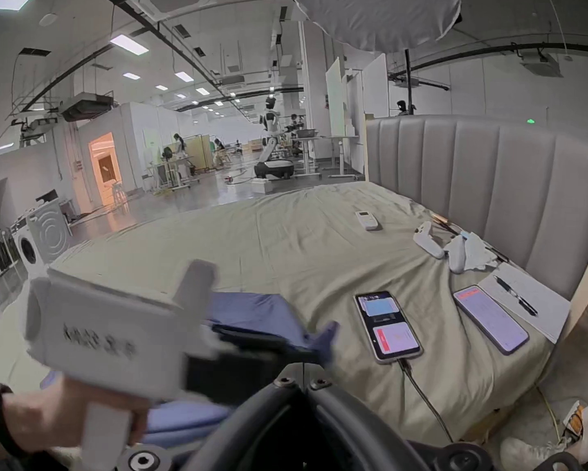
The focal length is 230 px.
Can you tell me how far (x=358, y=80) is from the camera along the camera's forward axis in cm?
313.7

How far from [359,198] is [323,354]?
0.780 meters

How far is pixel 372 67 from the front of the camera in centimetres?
248.3

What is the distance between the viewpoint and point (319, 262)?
53.1 centimetres

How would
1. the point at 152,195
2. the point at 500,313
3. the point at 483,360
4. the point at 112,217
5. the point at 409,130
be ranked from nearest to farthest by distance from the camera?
the point at 483,360, the point at 500,313, the point at 409,130, the point at 112,217, the point at 152,195

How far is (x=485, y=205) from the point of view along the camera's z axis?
505mm

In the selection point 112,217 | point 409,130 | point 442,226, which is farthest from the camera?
point 112,217

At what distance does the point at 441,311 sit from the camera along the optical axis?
34.0 centimetres

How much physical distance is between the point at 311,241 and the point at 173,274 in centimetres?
38.6

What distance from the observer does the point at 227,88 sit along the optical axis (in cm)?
617.7

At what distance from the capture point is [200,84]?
5.932 m

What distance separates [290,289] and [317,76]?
6076 mm

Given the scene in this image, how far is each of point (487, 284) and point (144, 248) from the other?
3.455 ft

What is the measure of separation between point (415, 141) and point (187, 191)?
4831mm

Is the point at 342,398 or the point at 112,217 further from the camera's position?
the point at 112,217

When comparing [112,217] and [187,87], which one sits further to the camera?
[187,87]

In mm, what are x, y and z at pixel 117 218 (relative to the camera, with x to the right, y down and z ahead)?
(-3676, -481, 3978)

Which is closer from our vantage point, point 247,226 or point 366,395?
point 366,395

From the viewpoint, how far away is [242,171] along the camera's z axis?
5.488 metres

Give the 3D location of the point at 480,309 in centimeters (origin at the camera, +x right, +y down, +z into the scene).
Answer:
(33.9, 12.4, 31.5)

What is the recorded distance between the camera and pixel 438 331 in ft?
0.993

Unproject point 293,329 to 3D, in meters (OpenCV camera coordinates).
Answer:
(-0.001, 0.145, 0.341)

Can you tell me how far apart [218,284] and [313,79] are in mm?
6009
